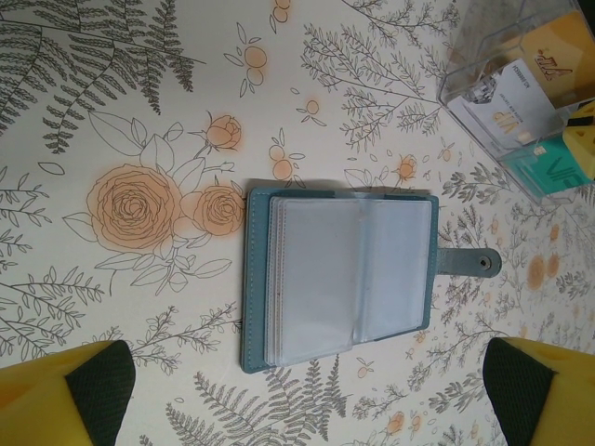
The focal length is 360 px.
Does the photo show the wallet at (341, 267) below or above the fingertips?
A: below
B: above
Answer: B
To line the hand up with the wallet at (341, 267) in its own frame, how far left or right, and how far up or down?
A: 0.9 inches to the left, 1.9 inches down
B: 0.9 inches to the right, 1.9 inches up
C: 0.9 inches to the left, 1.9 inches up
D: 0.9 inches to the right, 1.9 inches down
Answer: D
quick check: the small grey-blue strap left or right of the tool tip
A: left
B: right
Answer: B
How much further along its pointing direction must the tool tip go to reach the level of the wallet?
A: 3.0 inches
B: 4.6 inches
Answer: B
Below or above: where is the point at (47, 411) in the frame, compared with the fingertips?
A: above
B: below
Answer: B
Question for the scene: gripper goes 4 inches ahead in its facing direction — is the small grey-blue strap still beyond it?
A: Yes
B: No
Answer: A
